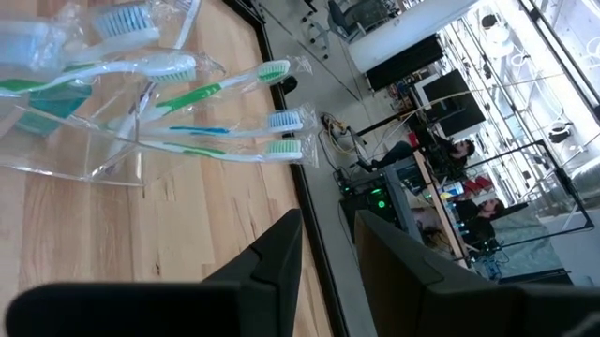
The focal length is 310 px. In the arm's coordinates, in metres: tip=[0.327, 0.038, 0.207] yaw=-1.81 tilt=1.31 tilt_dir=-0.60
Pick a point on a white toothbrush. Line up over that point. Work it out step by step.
White toothbrush: at (284, 122)
Spot straight below the gripper: (49, 332)
Offset right in the picture ≈ 0.030 m
Offset up in the picture ≈ 0.130 m
Picture right, in the arm's axes = (cos(yaw), sin(yaw)) = (cos(-1.81), sin(-1.81)) = (-0.237, -0.972)
Picture up, in the arm's axes = (-sin(yaw), cos(yaw)) = (0.972, -0.237)
Move = offset right * picture right + offset up * picture up = 0.030 * (-0.237, -0.972) + 0.130 * (0.972, -0.237) = (0.119, -0.060) m
Target = tip + move = (0.327, 0.038) + (0.119, -0.060) = (0.446, -0.022) m
Length of the move = sqrt(0.119^2 + (-0.060)^2) = 0.133 m
Lined up already (within 0.02 m)? 0.133 >= 0.02, so no
